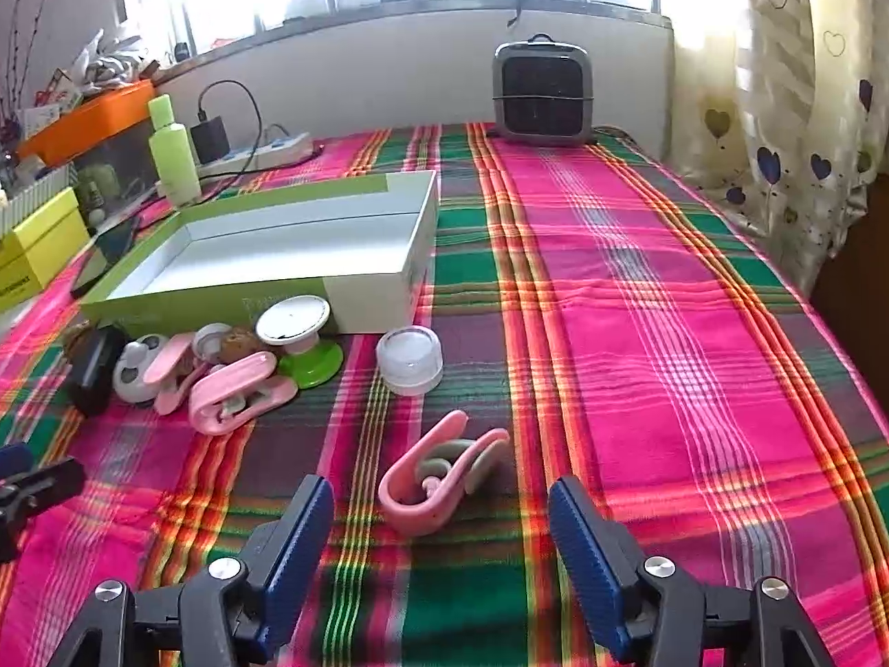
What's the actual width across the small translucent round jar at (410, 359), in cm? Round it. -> Somewhere near 3 cm.
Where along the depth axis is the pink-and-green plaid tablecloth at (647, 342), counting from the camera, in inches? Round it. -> About 7 in.
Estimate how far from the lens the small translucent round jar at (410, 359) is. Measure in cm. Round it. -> Around 17 cm.
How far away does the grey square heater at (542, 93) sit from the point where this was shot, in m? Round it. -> I'd say 0.40 m.
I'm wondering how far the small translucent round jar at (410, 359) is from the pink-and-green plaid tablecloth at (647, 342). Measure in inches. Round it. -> Roughly 5 in.
